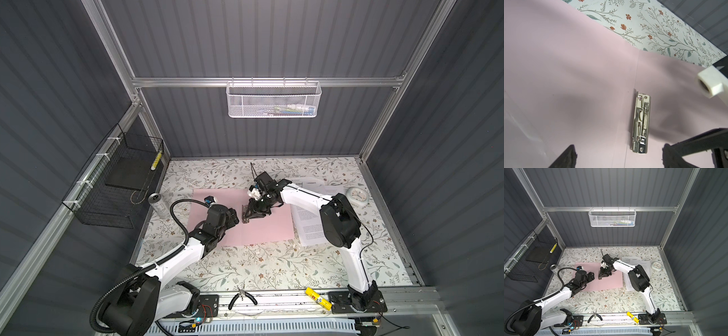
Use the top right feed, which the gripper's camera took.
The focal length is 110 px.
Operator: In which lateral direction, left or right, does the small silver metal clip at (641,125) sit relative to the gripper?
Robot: right
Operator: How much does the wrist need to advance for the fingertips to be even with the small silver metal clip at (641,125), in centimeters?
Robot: Looks like 9.1cm.
